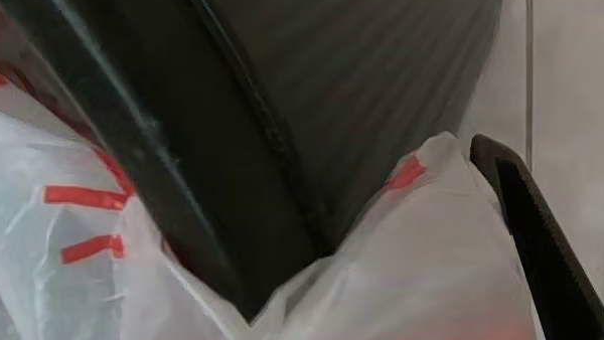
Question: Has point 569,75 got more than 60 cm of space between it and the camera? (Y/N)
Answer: N.

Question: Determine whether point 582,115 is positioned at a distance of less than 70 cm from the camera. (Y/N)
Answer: Y.

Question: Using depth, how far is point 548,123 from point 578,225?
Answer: Approx. 5.7 cm.

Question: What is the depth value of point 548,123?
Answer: Approx. 30.2 cm.

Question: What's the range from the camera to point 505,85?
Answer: Approx. 30.4 cm.

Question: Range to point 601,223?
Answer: Approx. 30.5 cm.

